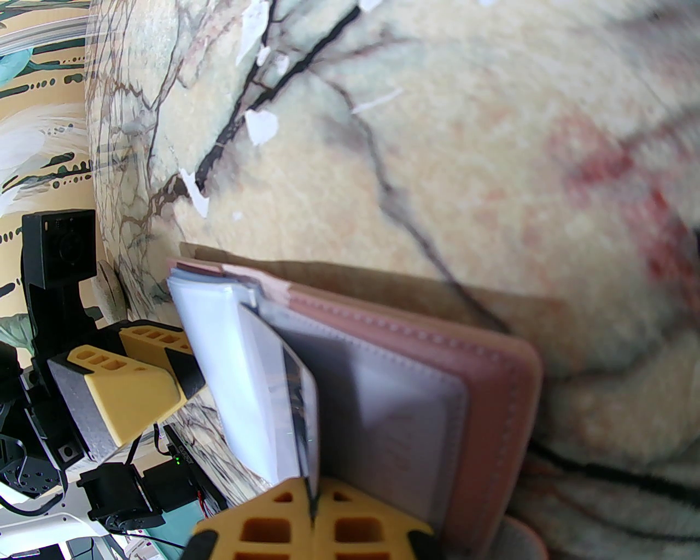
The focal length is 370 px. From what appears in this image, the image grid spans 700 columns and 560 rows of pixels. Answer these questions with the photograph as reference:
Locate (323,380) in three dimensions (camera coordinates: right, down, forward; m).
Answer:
(0.002, 0.022, 0.080)

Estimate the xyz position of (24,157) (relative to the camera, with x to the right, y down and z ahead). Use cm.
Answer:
(-52.9, -22.8, 46.5)

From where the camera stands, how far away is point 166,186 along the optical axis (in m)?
0.164

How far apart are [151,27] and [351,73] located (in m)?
0.155

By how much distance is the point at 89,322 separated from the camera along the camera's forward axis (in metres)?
0.208

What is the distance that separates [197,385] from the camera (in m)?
0.164

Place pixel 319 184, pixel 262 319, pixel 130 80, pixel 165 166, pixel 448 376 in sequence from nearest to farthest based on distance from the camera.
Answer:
1. pixel 448 376
2. pixel 319 184
3. pixel 262 319
4. pixel 165 166
5. pixel 130 80

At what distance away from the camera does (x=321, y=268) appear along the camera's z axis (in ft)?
0.279

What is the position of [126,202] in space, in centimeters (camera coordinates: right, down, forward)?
(-15.5, -6.6, 26.5)

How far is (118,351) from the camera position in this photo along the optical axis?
0.185 metres

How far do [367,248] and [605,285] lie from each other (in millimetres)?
45

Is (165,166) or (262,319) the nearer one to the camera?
(262,319)

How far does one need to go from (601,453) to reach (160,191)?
200mm

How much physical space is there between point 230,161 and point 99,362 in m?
0.115

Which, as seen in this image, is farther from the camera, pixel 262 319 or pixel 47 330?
pixel 47 330

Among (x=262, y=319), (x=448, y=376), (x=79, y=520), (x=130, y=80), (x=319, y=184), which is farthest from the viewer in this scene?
(x=79, y=520)

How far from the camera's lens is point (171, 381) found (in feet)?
0.469

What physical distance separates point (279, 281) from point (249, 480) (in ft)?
0.554

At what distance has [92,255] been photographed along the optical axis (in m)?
0.187

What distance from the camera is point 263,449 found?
13.2 centimetres

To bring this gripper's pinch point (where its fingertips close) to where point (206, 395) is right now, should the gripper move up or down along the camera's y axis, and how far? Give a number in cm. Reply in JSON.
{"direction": "down", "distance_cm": 1.9}

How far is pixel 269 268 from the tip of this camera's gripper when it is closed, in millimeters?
57

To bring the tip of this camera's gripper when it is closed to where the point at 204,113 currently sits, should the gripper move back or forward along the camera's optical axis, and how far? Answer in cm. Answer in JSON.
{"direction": "forward", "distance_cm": 2.3}

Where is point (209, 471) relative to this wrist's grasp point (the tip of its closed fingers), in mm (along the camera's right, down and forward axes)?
(-110, 141, 232)

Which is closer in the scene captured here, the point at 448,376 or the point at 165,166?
the point at 448,376

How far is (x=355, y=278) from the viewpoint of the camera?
0.077m

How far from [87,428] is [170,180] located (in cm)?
12.7
